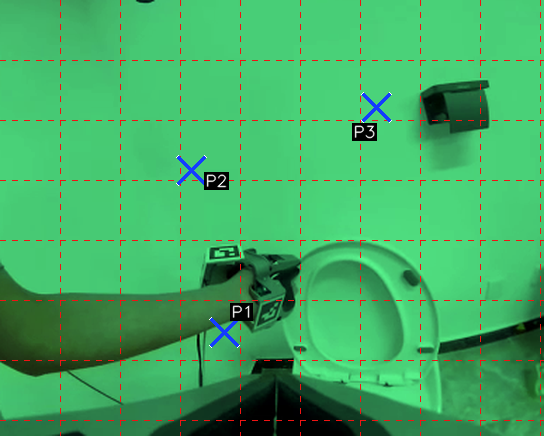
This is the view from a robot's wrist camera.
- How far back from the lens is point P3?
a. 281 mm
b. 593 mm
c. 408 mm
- b
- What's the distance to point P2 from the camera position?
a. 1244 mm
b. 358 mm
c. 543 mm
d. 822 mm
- d
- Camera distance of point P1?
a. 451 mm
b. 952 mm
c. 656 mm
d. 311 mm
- b
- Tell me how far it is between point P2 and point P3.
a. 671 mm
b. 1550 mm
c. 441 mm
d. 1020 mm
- a
